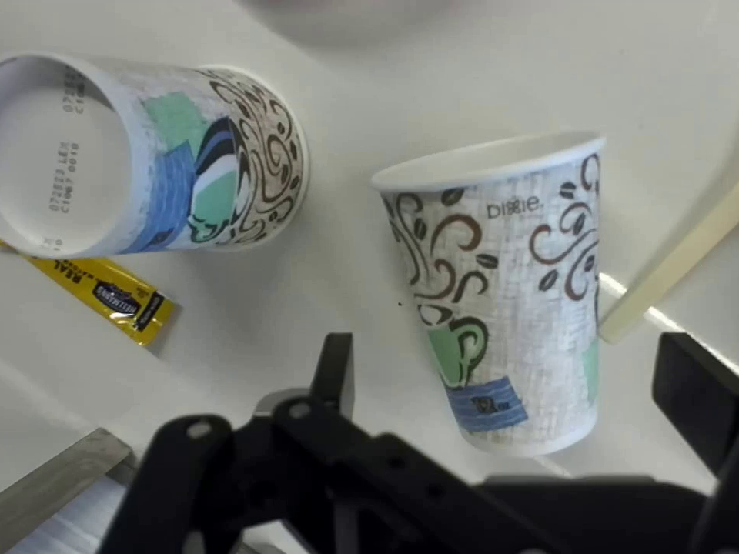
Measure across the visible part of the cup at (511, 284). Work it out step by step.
Real span ≈ 13.4 cm
Opposite edges: (484, 144), (544, 452)
Apparent span = √((544 − 484)² + (452 − 144)²) = 314 px
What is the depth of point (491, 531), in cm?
7.5
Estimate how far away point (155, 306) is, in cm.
29.3
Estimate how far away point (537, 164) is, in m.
0.175
